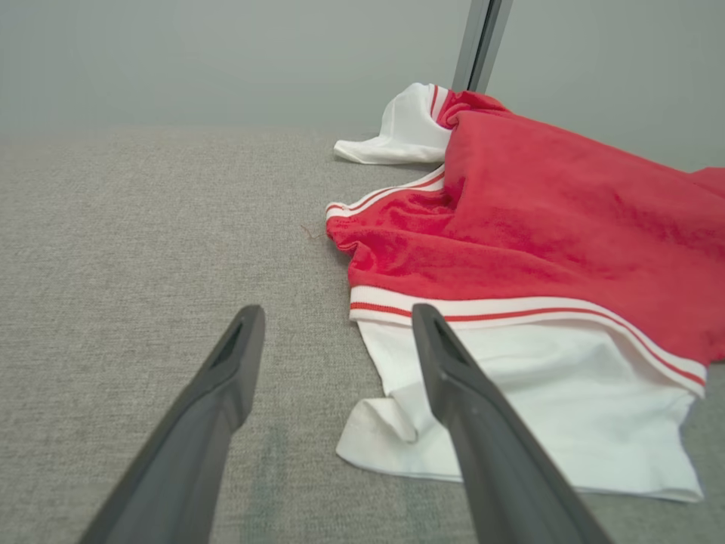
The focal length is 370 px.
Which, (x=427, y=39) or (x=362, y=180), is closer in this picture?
(x=362, y=180)

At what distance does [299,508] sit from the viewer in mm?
117

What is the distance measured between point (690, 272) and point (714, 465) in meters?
0.121

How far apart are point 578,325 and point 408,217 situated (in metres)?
0.100

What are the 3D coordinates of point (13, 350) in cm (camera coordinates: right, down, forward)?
(-15.1, 3.4, 14.6)

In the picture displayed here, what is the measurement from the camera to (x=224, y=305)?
17.2 cm

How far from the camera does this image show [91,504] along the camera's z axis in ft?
0.361

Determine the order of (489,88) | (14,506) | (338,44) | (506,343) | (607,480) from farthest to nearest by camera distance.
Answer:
(489,88)
(338,44)
(506,343)
(607,480)
(14,506)

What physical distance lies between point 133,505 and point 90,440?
98mm

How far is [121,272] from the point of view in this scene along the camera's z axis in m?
0.184

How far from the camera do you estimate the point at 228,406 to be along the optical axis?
76 millimetres

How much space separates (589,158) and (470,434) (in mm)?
270

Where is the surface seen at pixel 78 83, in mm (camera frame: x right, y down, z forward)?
(-443, -296, 553)

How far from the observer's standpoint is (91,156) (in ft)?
0.926

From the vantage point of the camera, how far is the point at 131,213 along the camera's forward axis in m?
0.223

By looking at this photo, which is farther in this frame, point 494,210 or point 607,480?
point 494,210

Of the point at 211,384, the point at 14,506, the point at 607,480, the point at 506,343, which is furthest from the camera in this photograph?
the point at 506,343

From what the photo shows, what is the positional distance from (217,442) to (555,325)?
0.157 m

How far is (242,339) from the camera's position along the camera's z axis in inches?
3.45

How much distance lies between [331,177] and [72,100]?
568 millimetres

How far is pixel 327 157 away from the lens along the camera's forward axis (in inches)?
11.99

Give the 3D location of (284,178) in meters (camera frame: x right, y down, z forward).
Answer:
(-0.056, -0.067, 0.268)

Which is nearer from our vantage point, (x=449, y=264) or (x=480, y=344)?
(x=480, y=344)
